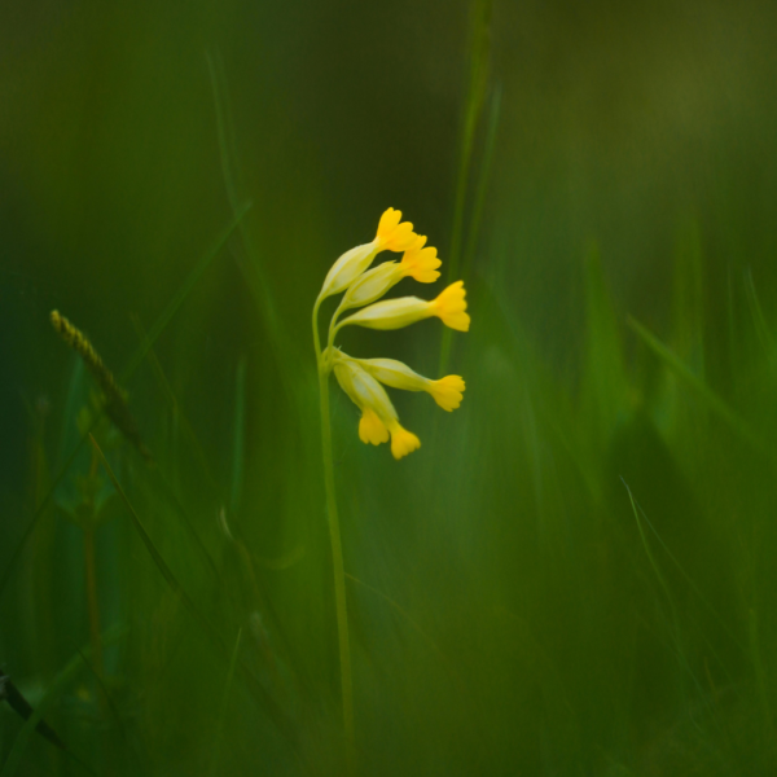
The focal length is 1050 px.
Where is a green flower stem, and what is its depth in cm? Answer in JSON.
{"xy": [337, 552], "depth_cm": 19.0}
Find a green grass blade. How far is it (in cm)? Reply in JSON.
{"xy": [194, 609], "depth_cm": 21.5}
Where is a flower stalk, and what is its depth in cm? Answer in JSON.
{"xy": [374, 380], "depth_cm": 21.8}
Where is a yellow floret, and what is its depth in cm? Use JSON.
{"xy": [452, 307], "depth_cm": 22.2}
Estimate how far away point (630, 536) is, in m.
0.242
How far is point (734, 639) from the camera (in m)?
0.218
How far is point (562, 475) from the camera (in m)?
0.261
